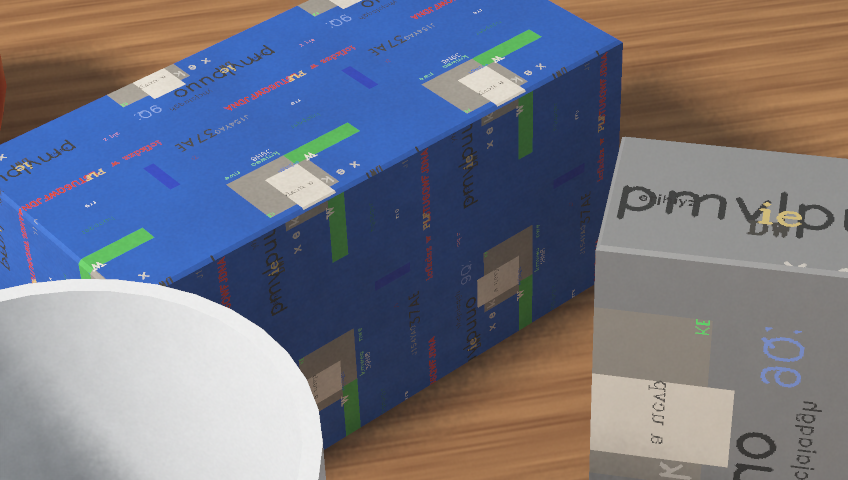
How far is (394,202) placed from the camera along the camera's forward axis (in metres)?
0.429

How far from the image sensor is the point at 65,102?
1.860 feet

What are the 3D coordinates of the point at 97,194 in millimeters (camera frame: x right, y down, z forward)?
(-68, -10, 417)

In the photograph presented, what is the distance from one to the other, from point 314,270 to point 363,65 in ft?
0.182

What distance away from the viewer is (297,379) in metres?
0.305

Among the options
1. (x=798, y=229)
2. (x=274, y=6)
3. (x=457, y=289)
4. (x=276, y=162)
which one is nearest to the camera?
(x=798, y=229)

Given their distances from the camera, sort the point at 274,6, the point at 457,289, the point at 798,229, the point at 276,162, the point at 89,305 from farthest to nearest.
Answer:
1. the point at 274,6
2. the point at 457,289
3. the point at 276,162
4. the point at 798,229
5. the point at 89,305

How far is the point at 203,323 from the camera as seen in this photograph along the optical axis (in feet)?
1.048

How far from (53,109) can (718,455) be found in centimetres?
24.0

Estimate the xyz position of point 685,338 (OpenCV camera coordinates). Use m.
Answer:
(0.052, 0.019, 0.394)

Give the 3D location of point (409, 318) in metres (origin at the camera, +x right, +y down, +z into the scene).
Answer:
(-0.003, 0.018, 0.452)

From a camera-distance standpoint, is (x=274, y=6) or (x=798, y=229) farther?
(x=274, y=6)

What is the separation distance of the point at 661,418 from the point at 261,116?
109 mm

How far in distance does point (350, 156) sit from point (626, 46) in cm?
17.7

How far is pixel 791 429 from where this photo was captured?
0.403 m

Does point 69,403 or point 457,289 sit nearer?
point 69,403

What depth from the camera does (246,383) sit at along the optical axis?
321 millimetres

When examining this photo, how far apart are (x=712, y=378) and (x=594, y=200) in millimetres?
90

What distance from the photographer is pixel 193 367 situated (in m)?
0.328

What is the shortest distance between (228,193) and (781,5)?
24.0 cm

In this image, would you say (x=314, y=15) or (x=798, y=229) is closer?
(x=798, y=229)

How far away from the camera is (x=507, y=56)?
1.483ft

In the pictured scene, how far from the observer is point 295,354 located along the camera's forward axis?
16.96 inches
